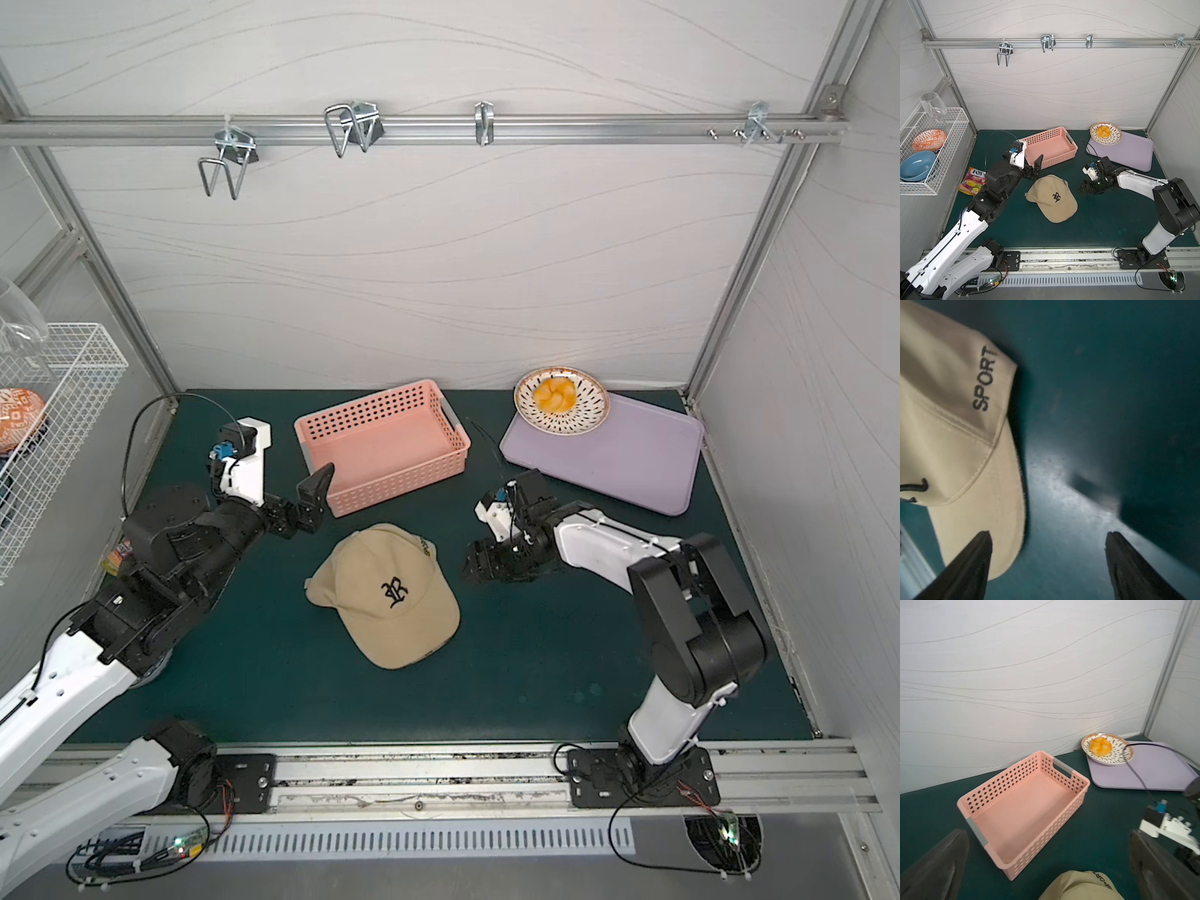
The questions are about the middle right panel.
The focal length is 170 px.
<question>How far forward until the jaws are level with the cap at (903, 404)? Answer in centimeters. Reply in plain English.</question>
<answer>Depth-wise, along the approach, the cap at (903, 404) lies in front of the fingers by 5.8 cm.</answer>
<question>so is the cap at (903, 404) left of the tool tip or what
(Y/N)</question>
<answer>Y</answer>
